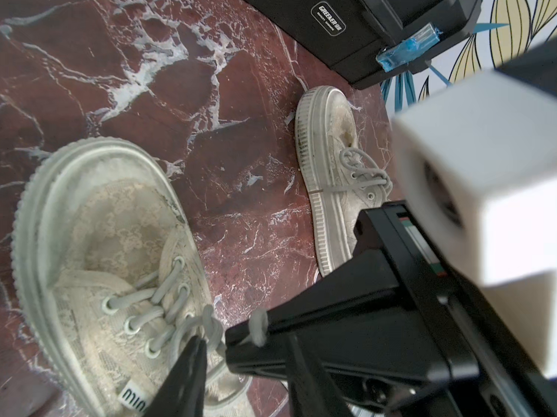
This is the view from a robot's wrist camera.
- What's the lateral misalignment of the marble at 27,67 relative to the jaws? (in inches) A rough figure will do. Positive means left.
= 6
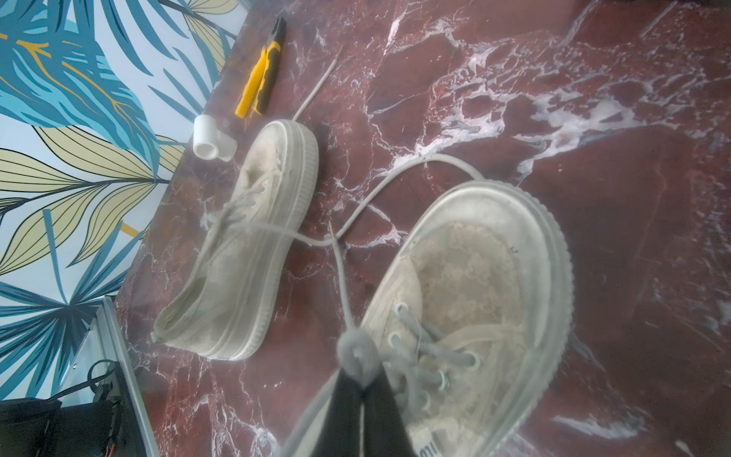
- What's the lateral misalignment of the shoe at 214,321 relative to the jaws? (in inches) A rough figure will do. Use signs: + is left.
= 5
